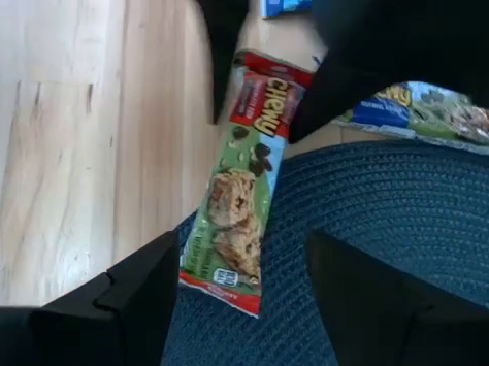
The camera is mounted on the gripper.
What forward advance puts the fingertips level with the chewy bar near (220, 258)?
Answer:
roughly 3.0 cm
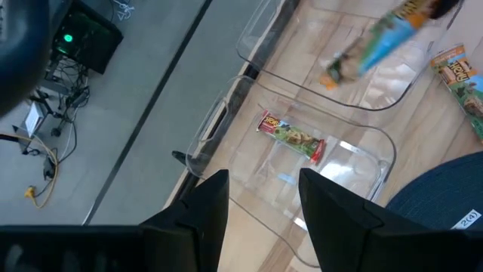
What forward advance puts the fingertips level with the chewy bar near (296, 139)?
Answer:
roughly 27.8 cm
